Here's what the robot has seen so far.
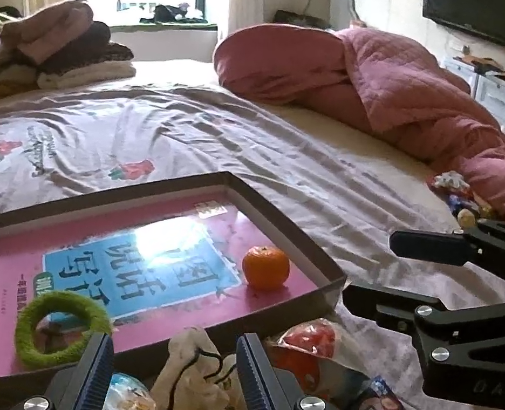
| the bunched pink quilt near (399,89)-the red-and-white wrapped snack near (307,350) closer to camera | The red-and-white wrapped snack |
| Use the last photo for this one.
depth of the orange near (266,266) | 10.6 in |
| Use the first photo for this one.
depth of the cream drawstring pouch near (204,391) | 4.8 in |
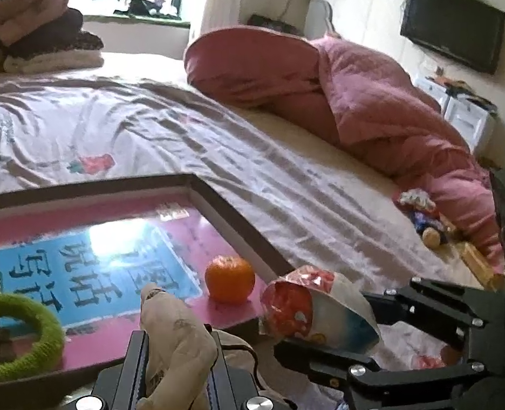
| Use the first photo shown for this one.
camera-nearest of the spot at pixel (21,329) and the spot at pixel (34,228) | The spot at pixel (21,329) |
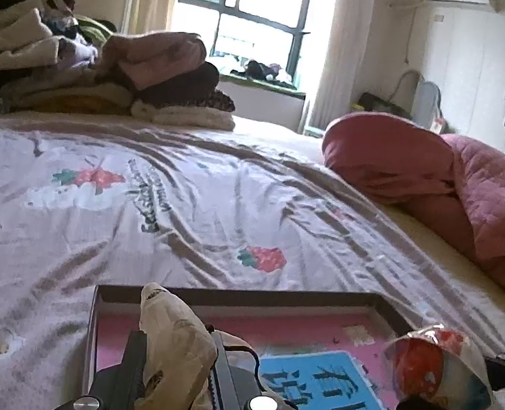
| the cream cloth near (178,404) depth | 2.8 in |
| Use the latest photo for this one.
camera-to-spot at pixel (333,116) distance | 117.4 in |
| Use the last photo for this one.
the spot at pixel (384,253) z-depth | 21.2 in |
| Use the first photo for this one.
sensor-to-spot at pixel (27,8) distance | 69.4 in |
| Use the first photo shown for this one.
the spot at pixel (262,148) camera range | 23.0 in |
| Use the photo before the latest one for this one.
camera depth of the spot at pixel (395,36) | 86.8 in |
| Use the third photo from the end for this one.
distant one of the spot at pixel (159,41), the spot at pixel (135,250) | The spot at pixel (159,41) |
